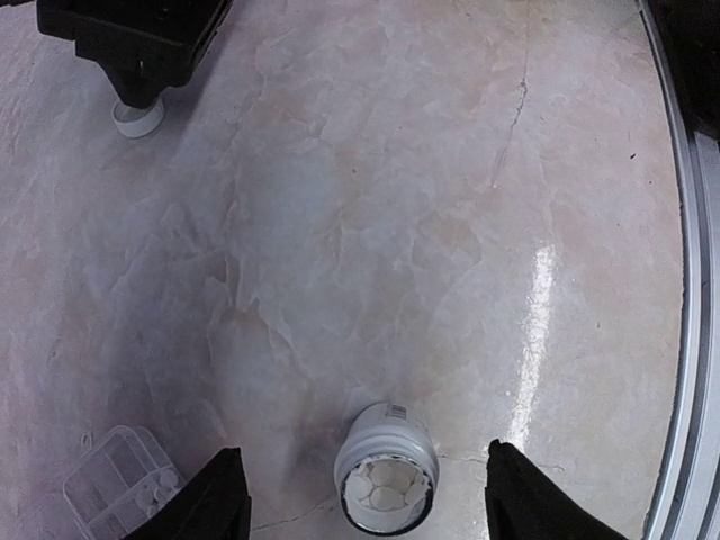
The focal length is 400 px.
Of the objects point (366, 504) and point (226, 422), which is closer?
point (366, 504)

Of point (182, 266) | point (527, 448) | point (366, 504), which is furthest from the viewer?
point (182, 266)

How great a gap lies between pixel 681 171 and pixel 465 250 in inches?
5.65

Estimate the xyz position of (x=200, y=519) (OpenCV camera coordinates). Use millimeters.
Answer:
(-32, 50, 64)

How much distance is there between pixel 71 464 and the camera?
0.497ft

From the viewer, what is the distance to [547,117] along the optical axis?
0.589 ft

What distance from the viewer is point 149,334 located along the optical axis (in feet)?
0.543

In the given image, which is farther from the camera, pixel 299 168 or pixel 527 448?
pixel 299 168

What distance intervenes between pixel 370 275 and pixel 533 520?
0.384 feet

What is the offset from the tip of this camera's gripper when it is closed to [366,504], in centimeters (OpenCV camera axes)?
(0.0, 1.4, 0.3)

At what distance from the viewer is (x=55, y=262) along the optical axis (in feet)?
0.587

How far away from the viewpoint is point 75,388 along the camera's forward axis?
0.528 feet

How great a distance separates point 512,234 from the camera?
0.545 ft

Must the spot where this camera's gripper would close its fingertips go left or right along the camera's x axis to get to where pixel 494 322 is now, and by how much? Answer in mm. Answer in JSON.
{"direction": "right", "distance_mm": 54}

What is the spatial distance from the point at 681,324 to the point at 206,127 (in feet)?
0.862

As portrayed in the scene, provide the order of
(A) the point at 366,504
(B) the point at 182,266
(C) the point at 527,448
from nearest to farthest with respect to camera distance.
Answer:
1. (A) the point at 366,504
2. (C) the point at 527,448
3. (B) the point at 182,266

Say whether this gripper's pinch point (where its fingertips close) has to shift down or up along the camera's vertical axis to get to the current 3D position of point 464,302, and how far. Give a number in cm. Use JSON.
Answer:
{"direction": "up", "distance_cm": 3.8}

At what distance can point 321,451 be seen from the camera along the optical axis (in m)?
0.149

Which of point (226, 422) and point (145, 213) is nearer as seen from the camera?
point (226, 422)

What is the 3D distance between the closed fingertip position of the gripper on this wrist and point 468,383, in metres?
0.072

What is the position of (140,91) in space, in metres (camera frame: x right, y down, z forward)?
(-0.111, -0.090, 0.164)

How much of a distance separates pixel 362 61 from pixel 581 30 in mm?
145

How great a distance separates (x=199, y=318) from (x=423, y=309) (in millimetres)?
97

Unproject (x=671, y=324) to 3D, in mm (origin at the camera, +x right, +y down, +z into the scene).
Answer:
(149, 26, 150)

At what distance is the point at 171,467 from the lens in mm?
150

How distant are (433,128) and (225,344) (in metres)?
0.138

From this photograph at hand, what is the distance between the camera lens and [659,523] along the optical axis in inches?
4.97
